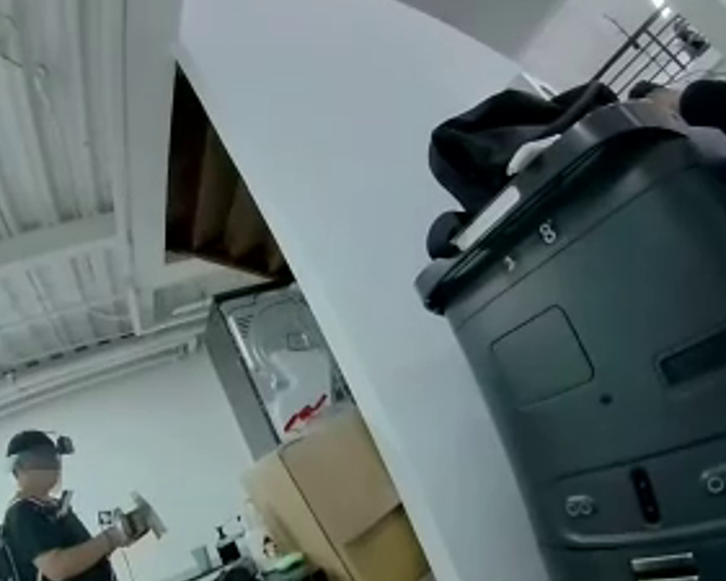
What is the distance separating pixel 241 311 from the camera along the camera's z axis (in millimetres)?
1838

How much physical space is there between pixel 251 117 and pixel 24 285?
215.3cm

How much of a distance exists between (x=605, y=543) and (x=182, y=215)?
8.262ft

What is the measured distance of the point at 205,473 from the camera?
9.242 ft

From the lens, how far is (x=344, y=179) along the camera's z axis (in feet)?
3.926

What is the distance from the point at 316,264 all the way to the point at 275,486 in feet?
1.888

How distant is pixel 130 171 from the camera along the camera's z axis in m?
1.746

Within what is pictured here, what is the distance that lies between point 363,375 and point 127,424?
2.878 m

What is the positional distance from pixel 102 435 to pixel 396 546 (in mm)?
2951

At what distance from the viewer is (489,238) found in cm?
63.8

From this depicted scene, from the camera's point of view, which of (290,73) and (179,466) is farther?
(179,466)

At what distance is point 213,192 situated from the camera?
2.232 meters

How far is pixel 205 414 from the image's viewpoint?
3137 mm

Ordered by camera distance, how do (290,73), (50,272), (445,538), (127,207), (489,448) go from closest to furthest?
(445,538) → (489,448) → (290,73) → (127,207) → (50,272)

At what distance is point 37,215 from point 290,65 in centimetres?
161.3

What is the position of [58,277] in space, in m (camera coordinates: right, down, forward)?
(-2.071, -0.209, 2.255)

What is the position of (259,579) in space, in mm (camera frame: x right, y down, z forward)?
(-253, 763, 823)

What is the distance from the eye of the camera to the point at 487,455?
896 millimetres

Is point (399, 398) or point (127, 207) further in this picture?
point (127, 207)

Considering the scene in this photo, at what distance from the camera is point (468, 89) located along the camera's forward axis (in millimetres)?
2186

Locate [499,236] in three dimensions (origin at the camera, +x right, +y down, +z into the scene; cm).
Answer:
(21.6, -9.0, 64.3)

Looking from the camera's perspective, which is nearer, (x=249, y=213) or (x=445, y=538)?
(x=445, y=538)

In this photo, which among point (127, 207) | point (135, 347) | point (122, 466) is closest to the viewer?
point (127, 207)
